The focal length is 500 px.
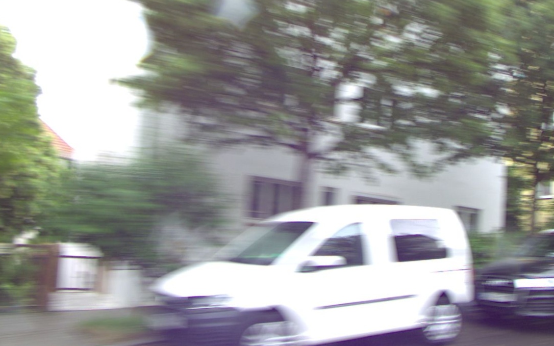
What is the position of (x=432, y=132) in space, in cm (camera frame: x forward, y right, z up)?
(1036, 316, 77)

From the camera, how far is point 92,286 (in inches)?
521

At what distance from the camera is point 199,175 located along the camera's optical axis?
6977 mm

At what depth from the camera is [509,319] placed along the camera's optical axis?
808 cm

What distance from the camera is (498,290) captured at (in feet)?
25.6

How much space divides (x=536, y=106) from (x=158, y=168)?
9474 mm

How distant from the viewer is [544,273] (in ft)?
24.7

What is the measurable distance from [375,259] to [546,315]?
11.0 feet

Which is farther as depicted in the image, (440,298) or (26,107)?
(26,107)

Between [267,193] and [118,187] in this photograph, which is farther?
[267,193]

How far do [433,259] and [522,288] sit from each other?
1.97 meters

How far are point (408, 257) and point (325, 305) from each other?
1.48 m

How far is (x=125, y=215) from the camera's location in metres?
6.60

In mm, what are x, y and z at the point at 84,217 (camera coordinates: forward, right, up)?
(6323, -2451, -546)

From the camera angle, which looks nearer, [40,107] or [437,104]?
[437,104]

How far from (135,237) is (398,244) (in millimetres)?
3489

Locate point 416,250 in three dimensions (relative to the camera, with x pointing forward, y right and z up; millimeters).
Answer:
(6358, 1765, -953)

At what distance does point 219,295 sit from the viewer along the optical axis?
16.9ft

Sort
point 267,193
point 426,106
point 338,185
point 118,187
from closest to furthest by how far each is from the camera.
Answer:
1. point 118,187
2. point 426,106
3. point 338,185
4. point 267,193

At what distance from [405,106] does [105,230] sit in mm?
5985

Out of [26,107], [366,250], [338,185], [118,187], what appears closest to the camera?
[366,250]

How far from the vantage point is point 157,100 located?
395 inches

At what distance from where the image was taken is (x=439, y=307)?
6.52 m
